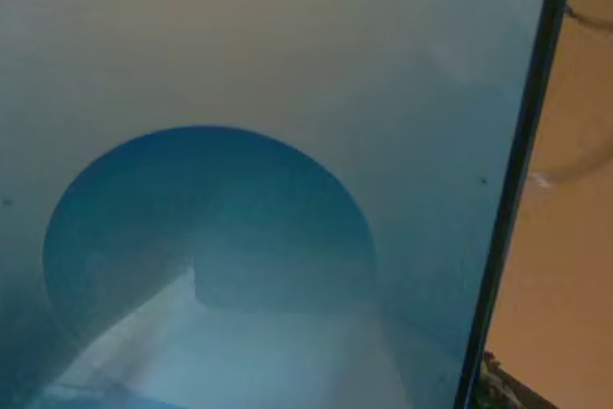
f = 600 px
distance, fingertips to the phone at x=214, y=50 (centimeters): 5.5
